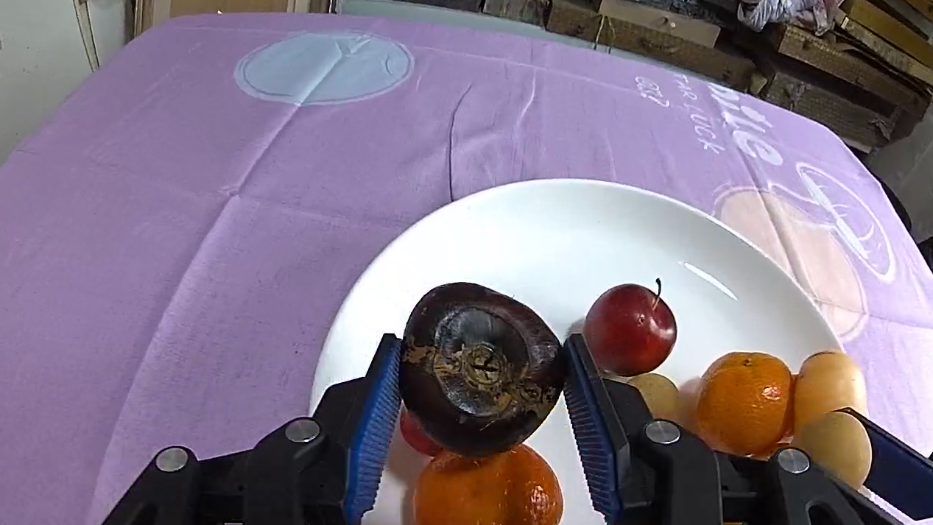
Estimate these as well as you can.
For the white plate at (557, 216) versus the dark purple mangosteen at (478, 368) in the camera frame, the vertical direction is up.
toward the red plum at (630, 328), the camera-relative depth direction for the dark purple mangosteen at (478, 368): farther
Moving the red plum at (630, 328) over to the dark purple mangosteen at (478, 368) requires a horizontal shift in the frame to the left.
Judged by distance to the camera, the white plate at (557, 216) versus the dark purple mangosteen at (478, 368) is farther.
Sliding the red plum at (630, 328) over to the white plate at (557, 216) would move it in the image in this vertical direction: up.
